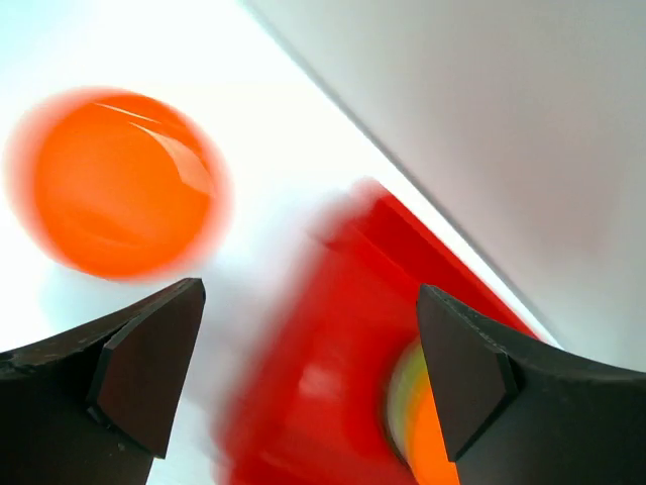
<question>Where in the image can you see the bin?</question>
<answer>(343,355)</answer>
<question>Estimate how far from the lens point (220,290) is. (in centimetres)</question>
<answer>Approximately 36.3 cm.</answer>
